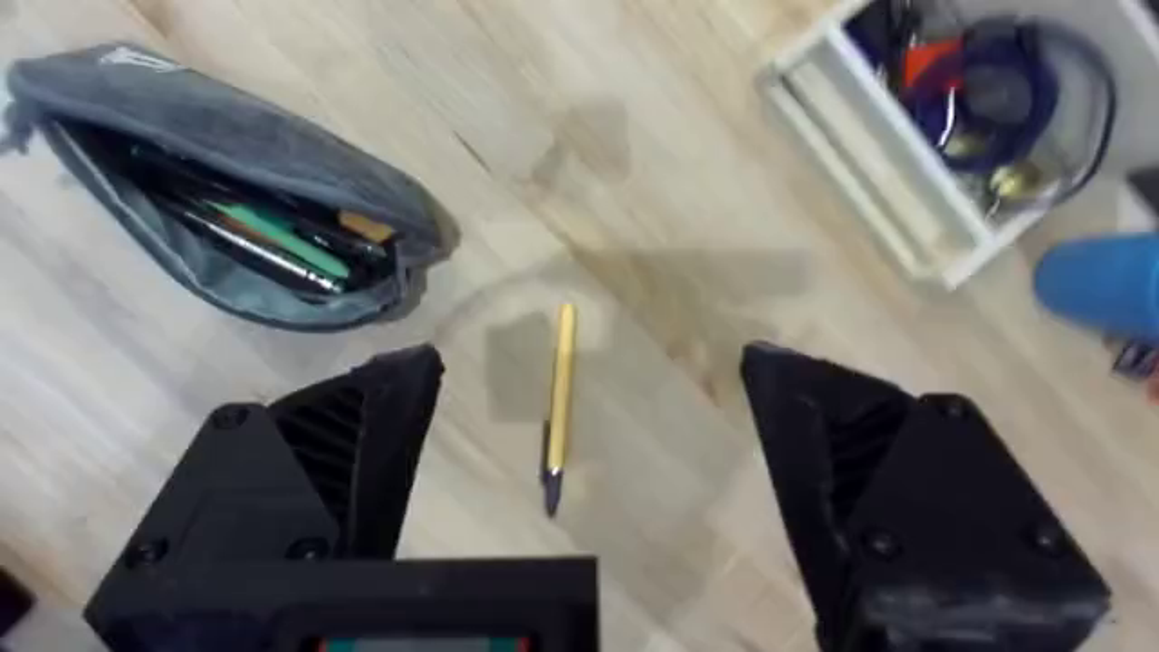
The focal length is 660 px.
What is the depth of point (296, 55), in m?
0.413
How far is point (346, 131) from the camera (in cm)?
42.0
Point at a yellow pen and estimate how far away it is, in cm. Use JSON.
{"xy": [565, 346], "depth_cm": 43.4}
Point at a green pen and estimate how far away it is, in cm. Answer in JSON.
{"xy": [272, 227], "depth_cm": 38.7}
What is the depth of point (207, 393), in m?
0.427
